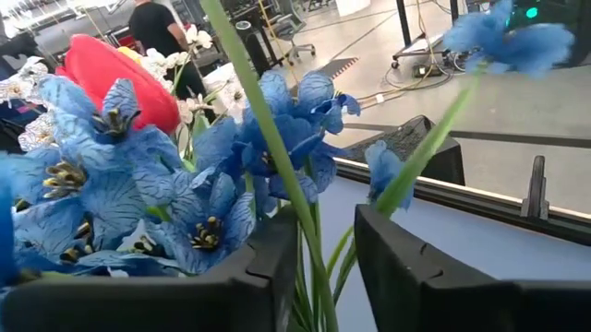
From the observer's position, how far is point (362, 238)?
0.09 m

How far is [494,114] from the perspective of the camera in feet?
6.11

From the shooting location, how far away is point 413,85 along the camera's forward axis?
8.435ft

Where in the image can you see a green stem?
(268, 138)

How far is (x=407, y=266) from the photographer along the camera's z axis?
2.51 inches

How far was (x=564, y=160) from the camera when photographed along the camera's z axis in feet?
4.54

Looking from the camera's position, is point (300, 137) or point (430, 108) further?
point (430, 108)

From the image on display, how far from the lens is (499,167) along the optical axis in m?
1.50

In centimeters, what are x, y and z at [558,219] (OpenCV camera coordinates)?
(26.8, 5.4, 30.6)

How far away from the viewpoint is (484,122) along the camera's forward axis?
184.5 centimetres

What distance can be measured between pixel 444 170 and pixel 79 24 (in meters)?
5.02

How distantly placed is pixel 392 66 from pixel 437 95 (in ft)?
3.15

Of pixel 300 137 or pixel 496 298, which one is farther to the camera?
pixel 300 137

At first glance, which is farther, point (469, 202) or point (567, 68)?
point (567, 68)

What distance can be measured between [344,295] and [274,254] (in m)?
0.31

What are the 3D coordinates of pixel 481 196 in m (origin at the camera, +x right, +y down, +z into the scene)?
(0.226, 0.037, 0.370)

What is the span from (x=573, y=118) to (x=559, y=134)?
15.7 cm

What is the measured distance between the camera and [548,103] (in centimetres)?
175.0
